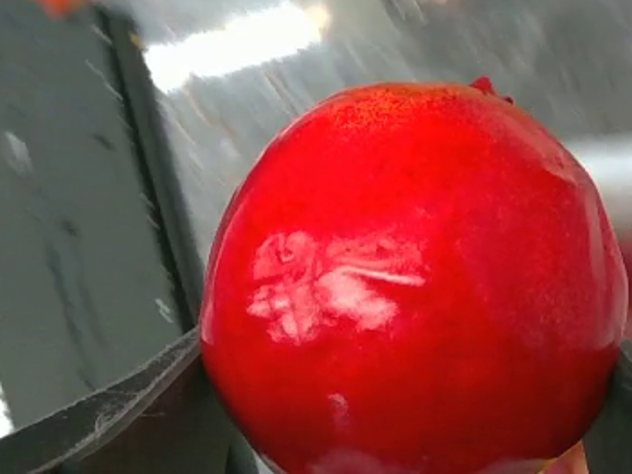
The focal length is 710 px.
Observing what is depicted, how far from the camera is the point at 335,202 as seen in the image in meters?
0.10

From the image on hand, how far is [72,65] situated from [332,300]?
34.2cm

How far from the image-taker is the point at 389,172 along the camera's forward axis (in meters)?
0.10

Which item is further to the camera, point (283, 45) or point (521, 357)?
point (283, 45)

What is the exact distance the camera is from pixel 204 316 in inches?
4.74

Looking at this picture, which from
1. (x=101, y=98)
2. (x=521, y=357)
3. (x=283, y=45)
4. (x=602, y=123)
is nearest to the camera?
(x=521, y=357)

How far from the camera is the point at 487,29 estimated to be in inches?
13.67

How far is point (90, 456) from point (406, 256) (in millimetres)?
46

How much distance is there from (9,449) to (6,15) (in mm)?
368

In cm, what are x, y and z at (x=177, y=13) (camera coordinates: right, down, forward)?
(-7.1, -11.7, 38.3)

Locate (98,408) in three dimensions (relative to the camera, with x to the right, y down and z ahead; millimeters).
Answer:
(-30, 24, 103)

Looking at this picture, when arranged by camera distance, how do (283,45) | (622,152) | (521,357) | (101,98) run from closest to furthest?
1. (521,357)
2. (622,152)
3. (283,45)
4. (101,98)

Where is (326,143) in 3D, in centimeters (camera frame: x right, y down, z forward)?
(0.2, -1.4, 11.0)

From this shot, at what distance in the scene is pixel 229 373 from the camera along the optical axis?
4.39 inches

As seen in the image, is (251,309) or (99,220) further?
(99,220)

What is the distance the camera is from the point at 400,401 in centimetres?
9.7

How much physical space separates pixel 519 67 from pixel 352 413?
0.940ft

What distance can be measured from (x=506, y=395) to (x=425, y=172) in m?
0.03

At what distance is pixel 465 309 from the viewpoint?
3.75 inches

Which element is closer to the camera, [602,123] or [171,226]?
[602,123]

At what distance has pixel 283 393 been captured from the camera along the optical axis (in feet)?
0.34

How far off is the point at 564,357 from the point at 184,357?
0.06 meters

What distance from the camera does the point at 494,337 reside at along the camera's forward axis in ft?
0.31
